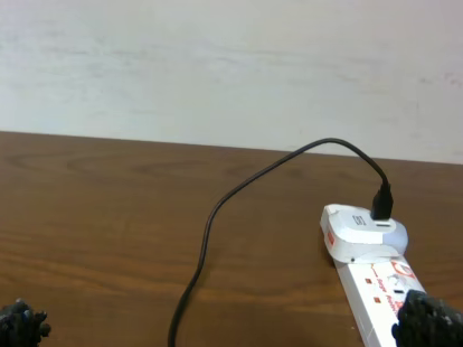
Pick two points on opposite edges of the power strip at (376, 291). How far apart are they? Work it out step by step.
Actual size ≈ 6.4 cm
Opposite edges: (349, 302), (415, 277)
Apparent size = √((415 - 349)² + (302 - 277)²) = 71 px
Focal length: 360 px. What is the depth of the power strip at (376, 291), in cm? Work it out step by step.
Depth = focal length · actual size / apparent size = 360 · 6.4 / 71 = 32.5 cm
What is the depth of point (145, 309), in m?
0.31
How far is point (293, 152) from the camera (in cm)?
58.8
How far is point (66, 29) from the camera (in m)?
0.54
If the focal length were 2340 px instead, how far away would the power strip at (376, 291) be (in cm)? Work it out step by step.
Depth = focal length · actual size / apparent size = 2340 · 6.4 / 71 = 210.9 cm
